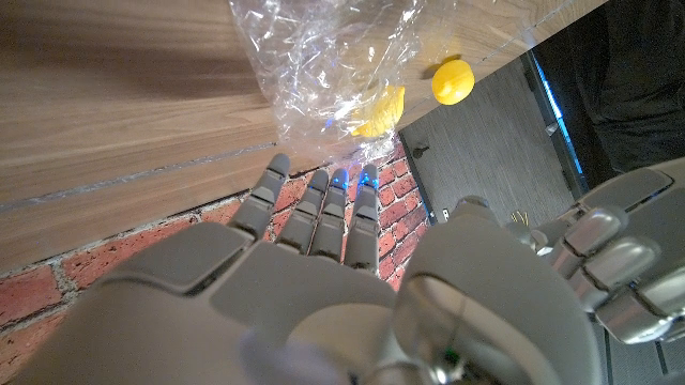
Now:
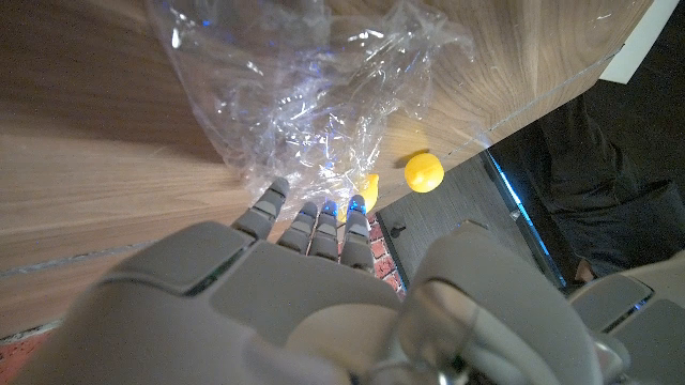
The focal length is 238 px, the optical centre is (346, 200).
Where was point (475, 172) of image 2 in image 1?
[513, 81]
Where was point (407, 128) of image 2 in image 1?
[437, 31]
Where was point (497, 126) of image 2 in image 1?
[544, 20]
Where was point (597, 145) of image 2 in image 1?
[675, 36]
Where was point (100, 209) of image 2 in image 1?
[172, 126]
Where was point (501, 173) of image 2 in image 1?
[543, 81]
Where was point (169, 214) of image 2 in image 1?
[221, 131]
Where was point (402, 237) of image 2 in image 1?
[425, 158]
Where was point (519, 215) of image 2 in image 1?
[556, 129]
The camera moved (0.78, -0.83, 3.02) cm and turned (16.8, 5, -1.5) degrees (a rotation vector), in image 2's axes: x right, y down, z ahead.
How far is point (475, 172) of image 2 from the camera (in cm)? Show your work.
Same point in image 1: (513, 81)
Lens distortion: small, but non-square pixels can throw off triangulation
Depth by eye ~ 174.5 cm
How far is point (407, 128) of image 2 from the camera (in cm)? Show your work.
Same point in image 1: (437, 31)
Lens distortion: small, but non-square pixels can throw off triangulation
Depth by eye ~ 27.3 cm
